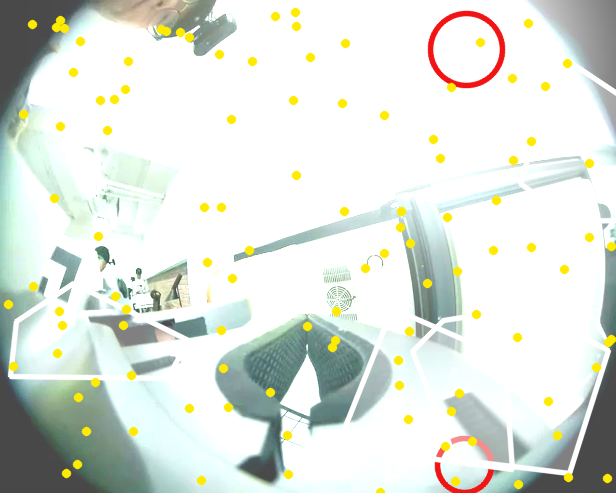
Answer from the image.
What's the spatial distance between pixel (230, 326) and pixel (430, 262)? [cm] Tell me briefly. Around 18.5 cm.
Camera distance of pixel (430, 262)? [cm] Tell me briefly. Estimated at 11.5 cm.
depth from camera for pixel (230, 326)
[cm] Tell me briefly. Somewhere near 9.7 cm.
